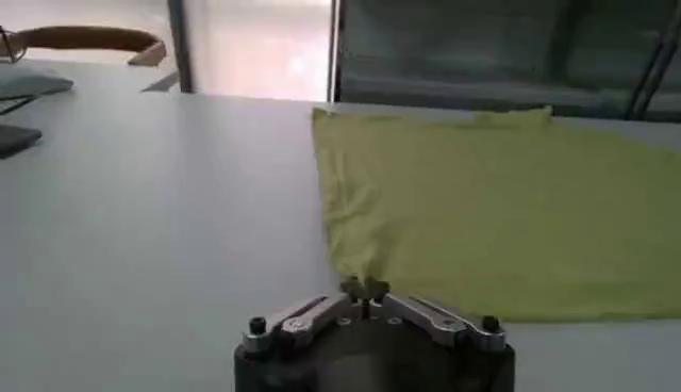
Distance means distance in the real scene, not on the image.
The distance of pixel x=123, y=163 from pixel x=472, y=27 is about 1425 mm.
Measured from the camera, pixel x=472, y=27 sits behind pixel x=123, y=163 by 1025 mm.
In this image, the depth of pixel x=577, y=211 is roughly 339 mm.
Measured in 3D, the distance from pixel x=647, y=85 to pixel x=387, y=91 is 786 mm.
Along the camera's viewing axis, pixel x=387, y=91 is 1107 mm out.
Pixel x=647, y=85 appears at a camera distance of 1062 mm.
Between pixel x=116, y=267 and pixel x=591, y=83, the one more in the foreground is pixel x=116, y=267.
